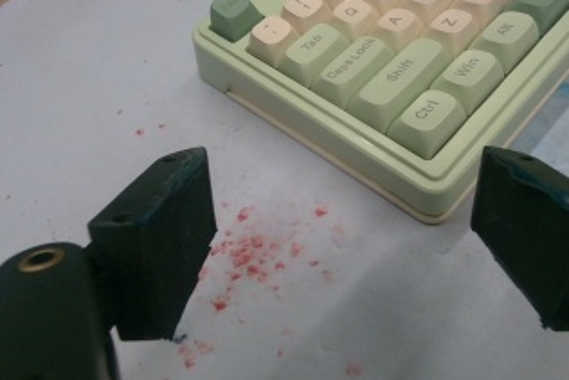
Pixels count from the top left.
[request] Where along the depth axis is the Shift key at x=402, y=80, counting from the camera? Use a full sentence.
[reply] The distance between the camera and the Shift key at x=402, y=80 comes out to 0.138 m.
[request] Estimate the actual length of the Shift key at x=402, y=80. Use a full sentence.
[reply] The real-world length of the Shift key at x=402, y=80 comes to approximately 0.040 m.
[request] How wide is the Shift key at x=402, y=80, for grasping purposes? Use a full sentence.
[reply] To grasp the Shift key at x=402, y=80, the gripper must open about 0.015 m.
